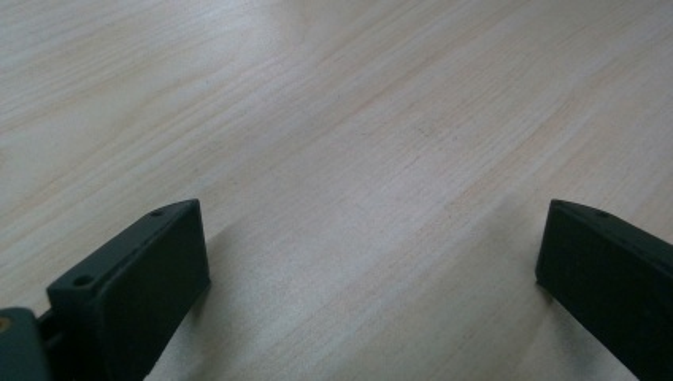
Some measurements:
(1) What margin of depth does the spot at pixel column 269, row 150 have over the spot at pixel column 134, row 326?
Solution: 62 mm
(2) Estimate depth: the spot at pixel column 197, row 205.
Solution: 86 mm
(3) Distance of the spot at pixel column 335, row 75 from the lens?
Solution: 139 mm
(4) Say which is more distant from the camera: the spot at pixel column 223, row 264 or the spot at pixel column 621, row 76.
Solution: the spot at pixel column 621, row 76
